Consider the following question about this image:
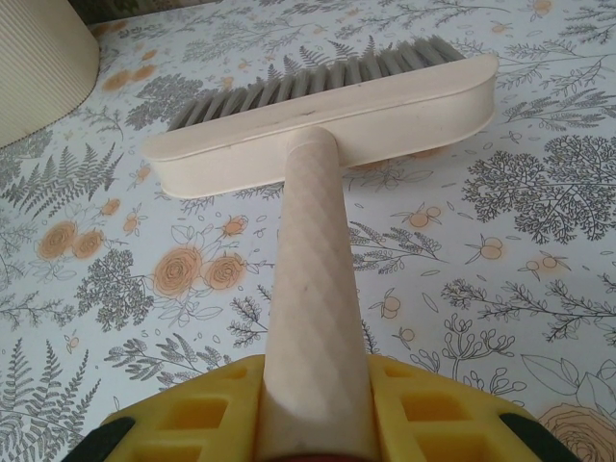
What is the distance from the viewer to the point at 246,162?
15.4 cm

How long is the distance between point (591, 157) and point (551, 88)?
0.069 m

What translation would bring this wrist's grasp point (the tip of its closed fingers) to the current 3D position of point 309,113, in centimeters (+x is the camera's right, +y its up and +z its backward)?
(-0.2, 8.2, -5.5)

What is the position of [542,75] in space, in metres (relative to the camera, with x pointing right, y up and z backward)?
(0.174, 0.117, -0.280)

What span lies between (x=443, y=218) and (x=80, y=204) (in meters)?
0.332

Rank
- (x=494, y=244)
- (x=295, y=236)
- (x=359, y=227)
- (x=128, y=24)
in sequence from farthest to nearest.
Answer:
(x=128, y=24) → (x=359, y=227) → (x=494, y=244) → (x=295, y=236)

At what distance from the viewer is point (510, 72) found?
0.954 feet

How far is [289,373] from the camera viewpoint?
75 mm

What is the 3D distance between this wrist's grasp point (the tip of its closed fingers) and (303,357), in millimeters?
20

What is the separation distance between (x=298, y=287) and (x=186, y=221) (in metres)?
0.241

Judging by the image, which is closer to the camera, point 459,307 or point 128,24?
point 459,307

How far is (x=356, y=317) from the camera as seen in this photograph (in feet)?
0.286

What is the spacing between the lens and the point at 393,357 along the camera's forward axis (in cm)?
20.7

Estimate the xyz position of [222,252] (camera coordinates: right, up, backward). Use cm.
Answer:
(-6.5, -1.6, -28.0)

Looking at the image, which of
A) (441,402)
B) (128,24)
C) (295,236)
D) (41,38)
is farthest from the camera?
(128,24)

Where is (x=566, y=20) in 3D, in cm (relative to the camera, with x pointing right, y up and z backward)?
(20.8, 17.1, -30.3)

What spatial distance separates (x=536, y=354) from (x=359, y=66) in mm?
168

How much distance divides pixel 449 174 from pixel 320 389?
0.220 meters

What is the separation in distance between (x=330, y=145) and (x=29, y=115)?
473 millimetres

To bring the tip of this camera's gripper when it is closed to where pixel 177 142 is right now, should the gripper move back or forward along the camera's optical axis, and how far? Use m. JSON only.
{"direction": "forward", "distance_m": 0.065}

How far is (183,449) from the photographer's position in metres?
0.061

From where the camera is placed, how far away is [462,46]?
32.2 centimetres

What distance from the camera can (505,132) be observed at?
0.263m

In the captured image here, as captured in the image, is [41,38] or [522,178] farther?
[41,38]

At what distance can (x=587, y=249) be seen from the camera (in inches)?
8.12

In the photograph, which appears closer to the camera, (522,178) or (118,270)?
(522,178)

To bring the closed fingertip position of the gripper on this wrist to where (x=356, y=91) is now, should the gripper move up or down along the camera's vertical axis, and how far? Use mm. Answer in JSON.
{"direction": "up", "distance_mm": 91}
